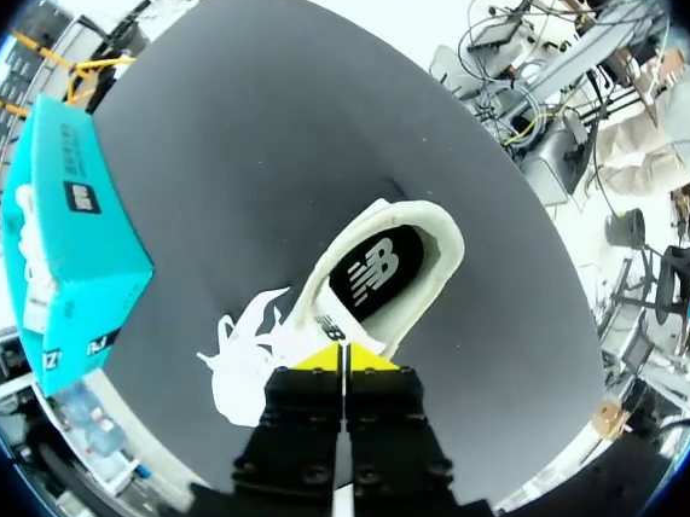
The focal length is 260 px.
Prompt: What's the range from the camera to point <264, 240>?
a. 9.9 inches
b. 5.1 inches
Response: a

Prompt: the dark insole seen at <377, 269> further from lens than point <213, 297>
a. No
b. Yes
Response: a

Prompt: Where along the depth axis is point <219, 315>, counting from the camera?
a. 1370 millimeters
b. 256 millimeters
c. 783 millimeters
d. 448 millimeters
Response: b

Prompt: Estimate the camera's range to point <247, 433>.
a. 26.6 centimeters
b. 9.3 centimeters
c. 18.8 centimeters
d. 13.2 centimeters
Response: a

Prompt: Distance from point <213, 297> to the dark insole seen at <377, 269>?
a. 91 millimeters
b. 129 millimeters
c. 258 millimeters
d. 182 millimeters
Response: d

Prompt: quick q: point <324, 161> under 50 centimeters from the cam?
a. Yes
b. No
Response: a

